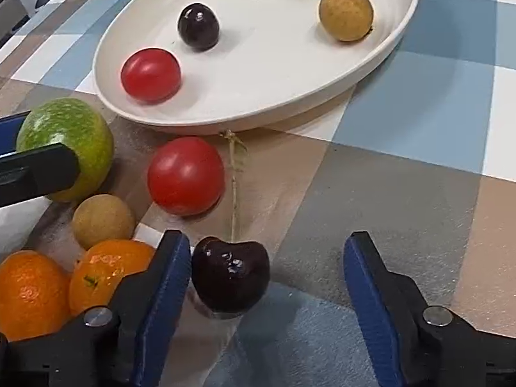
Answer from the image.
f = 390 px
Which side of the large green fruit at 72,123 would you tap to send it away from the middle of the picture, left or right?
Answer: right
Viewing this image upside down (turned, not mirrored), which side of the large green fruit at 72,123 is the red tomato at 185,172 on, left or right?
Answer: left
